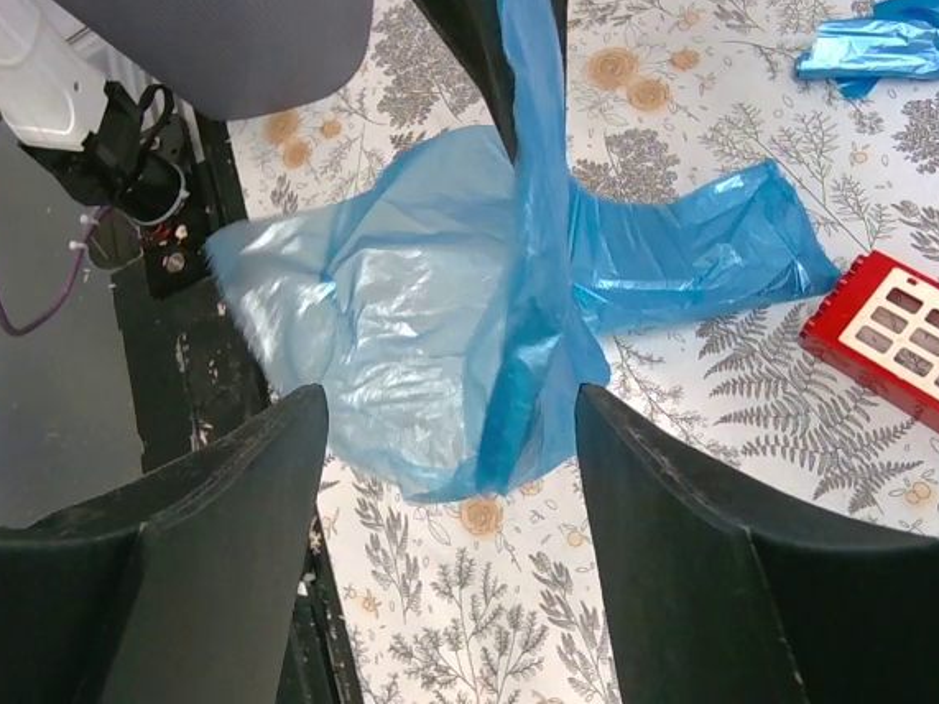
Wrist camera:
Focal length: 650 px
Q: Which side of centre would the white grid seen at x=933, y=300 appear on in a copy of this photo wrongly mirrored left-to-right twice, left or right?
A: right
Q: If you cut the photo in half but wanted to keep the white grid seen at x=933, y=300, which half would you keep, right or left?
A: right
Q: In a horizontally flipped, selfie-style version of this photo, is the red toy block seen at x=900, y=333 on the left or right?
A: left
